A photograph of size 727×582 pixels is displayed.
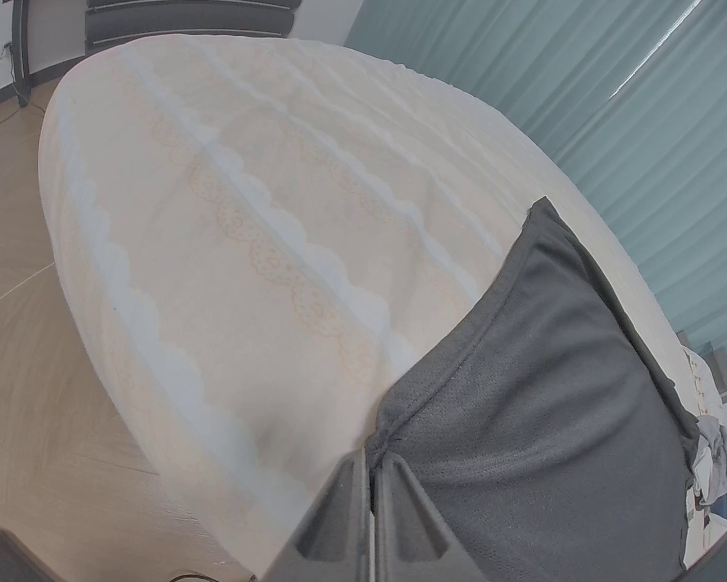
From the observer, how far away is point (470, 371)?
0.12m

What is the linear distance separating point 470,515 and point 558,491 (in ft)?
0.21

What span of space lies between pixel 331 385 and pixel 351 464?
0.101ft

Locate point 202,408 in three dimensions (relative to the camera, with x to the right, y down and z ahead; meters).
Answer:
(-0.056, 0.039, 0.078)

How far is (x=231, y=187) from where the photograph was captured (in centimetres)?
12.8

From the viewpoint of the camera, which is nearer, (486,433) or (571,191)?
(486,433)

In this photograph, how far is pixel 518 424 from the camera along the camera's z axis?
0.12m

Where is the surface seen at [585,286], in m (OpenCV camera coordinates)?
(0.237, -0.010, 0.236)

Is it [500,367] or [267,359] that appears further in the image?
[500,367]

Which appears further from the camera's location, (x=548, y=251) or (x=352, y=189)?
(x=548, y=251)

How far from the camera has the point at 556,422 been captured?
124mm

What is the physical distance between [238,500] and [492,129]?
31.04 inches

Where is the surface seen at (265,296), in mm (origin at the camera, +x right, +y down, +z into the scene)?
(-40, 2, 105)

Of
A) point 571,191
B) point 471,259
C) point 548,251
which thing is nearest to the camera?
point 471,259

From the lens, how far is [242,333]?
0.09 meters

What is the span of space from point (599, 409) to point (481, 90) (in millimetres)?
1771

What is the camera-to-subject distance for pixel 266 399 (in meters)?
0.09

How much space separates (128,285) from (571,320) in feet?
0.92

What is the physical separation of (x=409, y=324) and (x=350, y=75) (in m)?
0.37

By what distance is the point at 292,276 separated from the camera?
0.378 feet

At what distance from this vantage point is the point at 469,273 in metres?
0.17

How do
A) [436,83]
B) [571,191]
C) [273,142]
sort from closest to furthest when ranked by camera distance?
[273,142] → [436,83] → [571,191]

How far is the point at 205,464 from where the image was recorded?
72 mm
